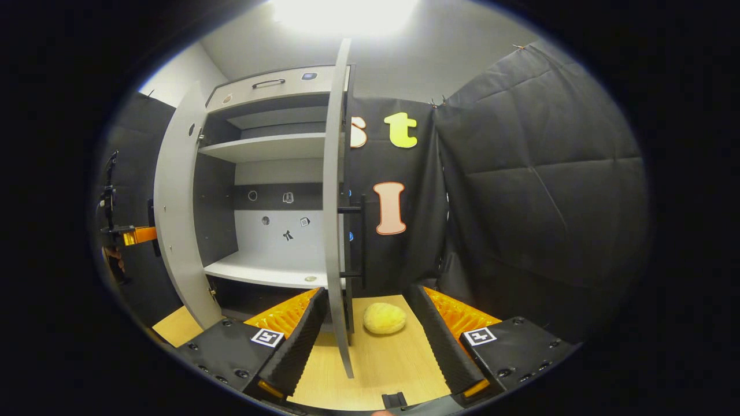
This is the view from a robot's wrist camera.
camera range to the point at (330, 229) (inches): 7.4
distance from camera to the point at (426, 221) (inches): 41.3
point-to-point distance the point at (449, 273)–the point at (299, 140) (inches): 41.3
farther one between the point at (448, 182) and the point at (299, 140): point at (448, 182)
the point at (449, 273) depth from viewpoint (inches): 38.1
